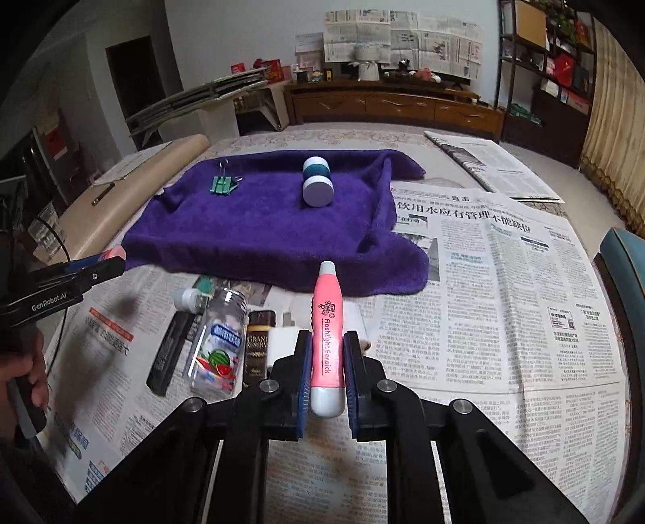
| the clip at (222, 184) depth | 0.338 m |
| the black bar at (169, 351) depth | 0.176 m |
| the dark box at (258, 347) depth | 0.175 m |
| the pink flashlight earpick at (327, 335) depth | 0.119 m |
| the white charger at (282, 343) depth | 0.158 m |
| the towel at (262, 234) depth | 0.266 m |
